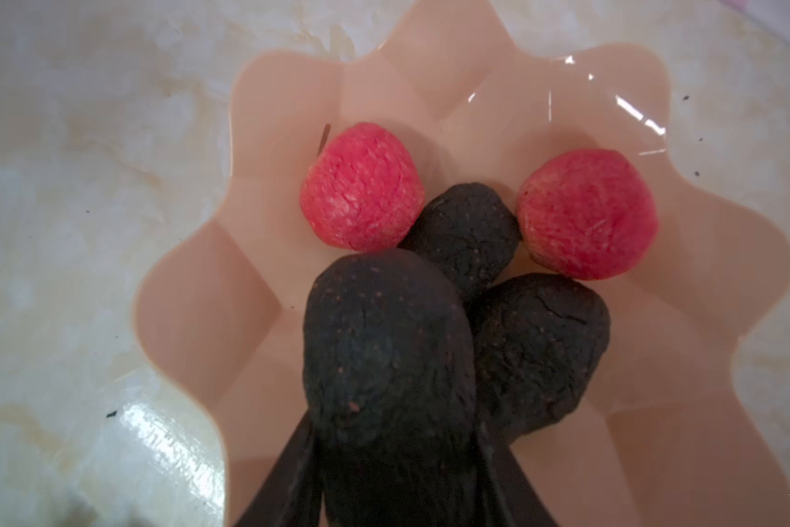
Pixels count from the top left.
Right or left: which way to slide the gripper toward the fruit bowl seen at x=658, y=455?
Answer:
right
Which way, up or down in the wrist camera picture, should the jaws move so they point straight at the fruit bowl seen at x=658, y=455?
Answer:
down
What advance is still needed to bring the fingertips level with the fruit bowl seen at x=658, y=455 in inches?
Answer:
0.8 in
